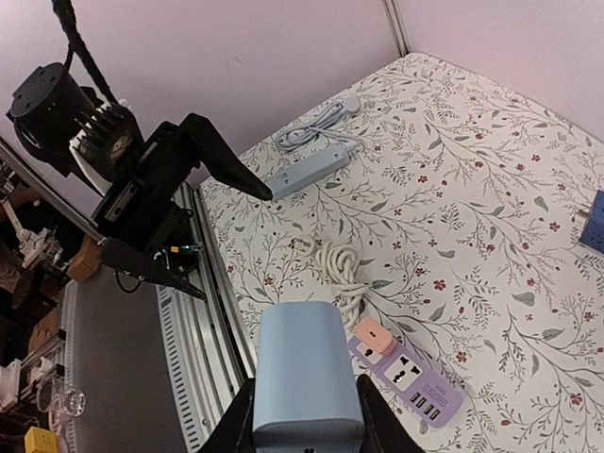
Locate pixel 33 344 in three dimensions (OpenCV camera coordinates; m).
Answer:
(-0.889, 0.396, 0.748)

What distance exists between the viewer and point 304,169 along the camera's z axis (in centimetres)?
61.4

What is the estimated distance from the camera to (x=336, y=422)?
6.4cm

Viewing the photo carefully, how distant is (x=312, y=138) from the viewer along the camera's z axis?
0.714 m

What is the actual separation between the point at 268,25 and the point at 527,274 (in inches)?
28.56

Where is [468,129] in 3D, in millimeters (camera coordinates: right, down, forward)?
(317, -182, 545)

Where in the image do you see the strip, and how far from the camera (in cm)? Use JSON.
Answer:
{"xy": [411, 377], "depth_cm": 32.6}

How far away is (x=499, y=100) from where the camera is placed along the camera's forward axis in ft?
1.820

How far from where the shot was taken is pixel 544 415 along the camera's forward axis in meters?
0.251

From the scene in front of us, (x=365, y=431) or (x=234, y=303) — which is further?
(x=234, y=303)

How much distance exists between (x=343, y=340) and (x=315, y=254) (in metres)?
0.403

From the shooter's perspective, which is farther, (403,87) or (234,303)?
(403,87)

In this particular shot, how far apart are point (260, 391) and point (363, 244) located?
1.430ft

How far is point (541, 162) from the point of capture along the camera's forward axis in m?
0.436

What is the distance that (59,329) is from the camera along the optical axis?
2.337ft

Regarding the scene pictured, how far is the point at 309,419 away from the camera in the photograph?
63mm

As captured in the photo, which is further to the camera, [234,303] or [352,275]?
[234,303]

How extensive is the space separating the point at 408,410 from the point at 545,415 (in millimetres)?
170
